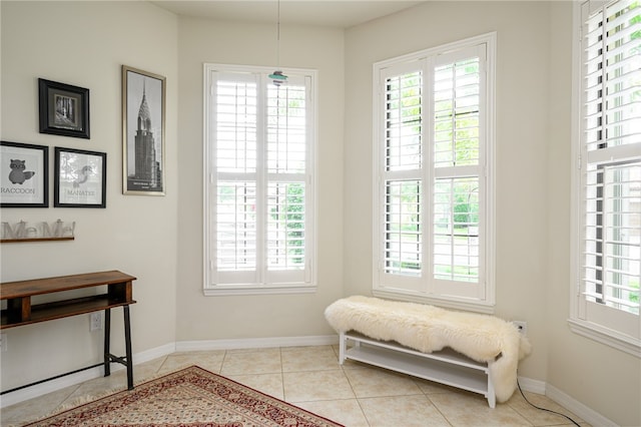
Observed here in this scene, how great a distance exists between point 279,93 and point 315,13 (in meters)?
0.75

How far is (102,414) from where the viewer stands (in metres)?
2.27

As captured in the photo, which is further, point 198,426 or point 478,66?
point 478,66

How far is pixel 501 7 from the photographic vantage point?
269 centimetres

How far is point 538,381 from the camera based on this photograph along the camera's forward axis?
2.57 metres

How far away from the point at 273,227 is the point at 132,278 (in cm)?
125

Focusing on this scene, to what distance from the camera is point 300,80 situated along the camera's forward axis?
343 centimetres

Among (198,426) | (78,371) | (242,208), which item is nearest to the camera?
(198,426)

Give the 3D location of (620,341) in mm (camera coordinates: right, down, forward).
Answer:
(1630, 694, 1981)

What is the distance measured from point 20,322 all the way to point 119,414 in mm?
805

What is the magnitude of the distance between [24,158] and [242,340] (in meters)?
2.20

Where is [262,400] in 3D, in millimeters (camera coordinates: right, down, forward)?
(-387, 1255, 2451)

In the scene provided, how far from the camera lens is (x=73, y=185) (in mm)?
2656

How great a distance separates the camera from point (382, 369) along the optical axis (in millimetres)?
2951

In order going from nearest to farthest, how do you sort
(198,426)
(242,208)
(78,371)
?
(198,426) < (78,371) < (242,208)

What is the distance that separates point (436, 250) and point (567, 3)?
73.9 inches

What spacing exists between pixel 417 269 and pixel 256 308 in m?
1.50

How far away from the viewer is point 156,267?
10.4 feet

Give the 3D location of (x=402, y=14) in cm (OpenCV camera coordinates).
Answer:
(71, -172, 316)

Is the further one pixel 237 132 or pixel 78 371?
pixel 237 132

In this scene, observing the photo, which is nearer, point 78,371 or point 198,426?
point 198,426

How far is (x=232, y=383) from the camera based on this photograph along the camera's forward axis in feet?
8.80

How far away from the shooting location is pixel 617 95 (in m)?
2.02
